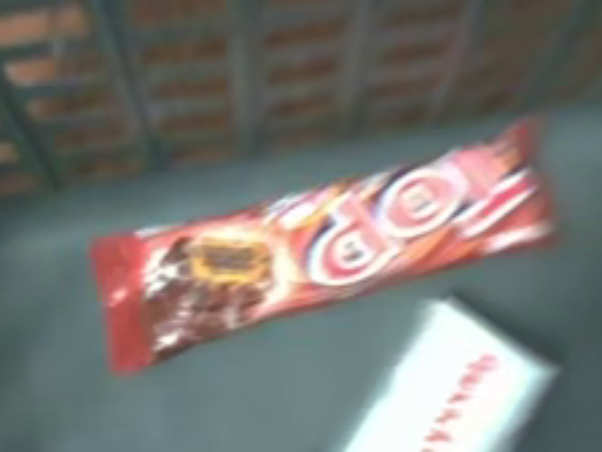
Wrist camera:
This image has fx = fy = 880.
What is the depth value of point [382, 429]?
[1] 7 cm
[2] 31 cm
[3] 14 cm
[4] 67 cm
2
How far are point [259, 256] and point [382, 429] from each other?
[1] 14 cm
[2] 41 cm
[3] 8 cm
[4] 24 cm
3
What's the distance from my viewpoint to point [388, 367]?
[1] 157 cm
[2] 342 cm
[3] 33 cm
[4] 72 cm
3
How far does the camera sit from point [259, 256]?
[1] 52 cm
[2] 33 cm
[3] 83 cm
2
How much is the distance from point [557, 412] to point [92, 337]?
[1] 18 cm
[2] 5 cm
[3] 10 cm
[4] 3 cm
1
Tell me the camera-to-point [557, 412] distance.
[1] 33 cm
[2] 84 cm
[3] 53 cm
1
